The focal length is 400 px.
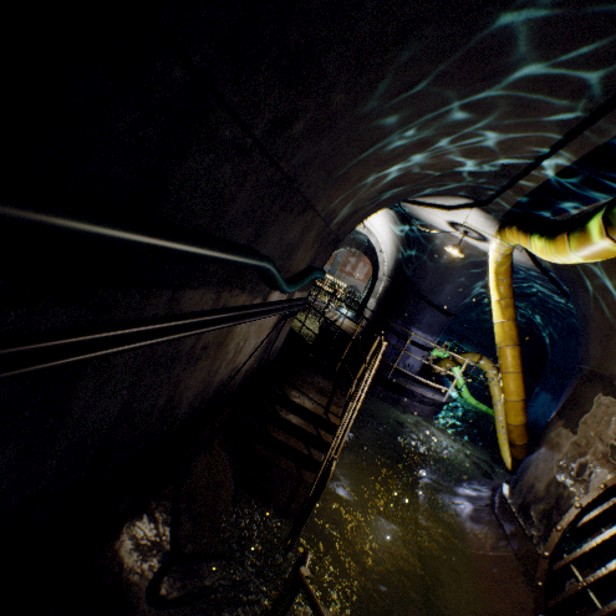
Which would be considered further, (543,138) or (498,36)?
(543,138)

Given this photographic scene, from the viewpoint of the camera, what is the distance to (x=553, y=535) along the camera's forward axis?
3.65 m

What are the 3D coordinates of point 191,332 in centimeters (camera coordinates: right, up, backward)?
(-75, -16, -261)

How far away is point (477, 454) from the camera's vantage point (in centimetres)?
996

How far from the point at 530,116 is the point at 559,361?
42.1 feet

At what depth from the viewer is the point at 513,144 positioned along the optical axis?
159 inches

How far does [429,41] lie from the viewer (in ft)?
7.27

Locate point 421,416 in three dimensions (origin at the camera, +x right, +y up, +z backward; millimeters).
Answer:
(3142, -3010, -10699)

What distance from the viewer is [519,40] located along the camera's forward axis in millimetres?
2379

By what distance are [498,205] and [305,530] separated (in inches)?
205

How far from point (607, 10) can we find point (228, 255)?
7.97 feet

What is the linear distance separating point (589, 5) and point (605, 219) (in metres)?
1.42

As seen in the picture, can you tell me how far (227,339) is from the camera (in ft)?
12.2

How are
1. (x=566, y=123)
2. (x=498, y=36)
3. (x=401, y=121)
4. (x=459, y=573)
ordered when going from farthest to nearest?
1. (x=459, y=573)
2. (x=566, y=123)
3. (x=401, y=121)
4. (x=498, y=36)

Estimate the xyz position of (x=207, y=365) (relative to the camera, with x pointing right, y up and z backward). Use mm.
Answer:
(-884, -511, -3560)

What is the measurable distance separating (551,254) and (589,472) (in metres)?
3.17

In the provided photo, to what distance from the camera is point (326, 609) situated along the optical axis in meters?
3.56

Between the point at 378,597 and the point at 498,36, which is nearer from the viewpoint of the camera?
the point at 498,36

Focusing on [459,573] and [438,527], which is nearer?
[459,573]

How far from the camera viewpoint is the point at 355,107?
257cm

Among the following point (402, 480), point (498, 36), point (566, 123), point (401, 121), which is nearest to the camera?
point (498, 36)

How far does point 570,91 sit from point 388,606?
4933 millimetres

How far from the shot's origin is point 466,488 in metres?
7.17
